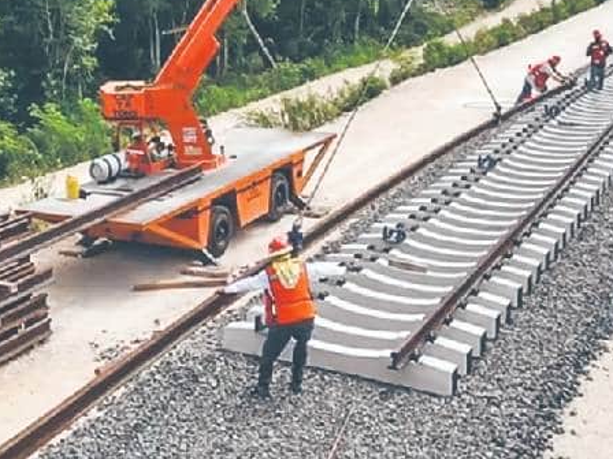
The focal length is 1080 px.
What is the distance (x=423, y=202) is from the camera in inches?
524

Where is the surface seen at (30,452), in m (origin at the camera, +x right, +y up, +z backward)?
(-1.93, -1.56, -7.64)

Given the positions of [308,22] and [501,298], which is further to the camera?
[308,22]

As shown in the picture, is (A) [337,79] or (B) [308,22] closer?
(A) [337,79]

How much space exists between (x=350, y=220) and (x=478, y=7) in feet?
106

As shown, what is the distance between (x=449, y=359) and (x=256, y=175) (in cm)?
530

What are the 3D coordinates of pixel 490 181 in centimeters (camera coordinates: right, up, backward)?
(248, 65, -1454)

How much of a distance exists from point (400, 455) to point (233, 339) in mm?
2285

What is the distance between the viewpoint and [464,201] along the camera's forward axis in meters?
13.5

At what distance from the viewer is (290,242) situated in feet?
30.7

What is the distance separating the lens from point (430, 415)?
26.5ft

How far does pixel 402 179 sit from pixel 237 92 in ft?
37.9

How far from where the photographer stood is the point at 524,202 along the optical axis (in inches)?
527

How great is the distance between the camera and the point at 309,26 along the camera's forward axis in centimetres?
3566

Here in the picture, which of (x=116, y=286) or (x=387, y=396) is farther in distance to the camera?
(x=116, y=286)

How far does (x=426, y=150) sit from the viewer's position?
60.2 feet

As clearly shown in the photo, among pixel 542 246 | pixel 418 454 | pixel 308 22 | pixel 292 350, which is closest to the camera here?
pixel 418 454

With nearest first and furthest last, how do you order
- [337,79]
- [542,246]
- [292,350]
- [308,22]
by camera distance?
[292,350], [542,246], [337,79], [308,22]

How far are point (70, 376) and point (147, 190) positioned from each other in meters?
3.16

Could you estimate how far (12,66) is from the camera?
2589 cm

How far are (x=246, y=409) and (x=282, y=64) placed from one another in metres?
22.8

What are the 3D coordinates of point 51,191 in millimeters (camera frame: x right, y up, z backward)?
(-3846, 568, -16403)

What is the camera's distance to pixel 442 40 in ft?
103
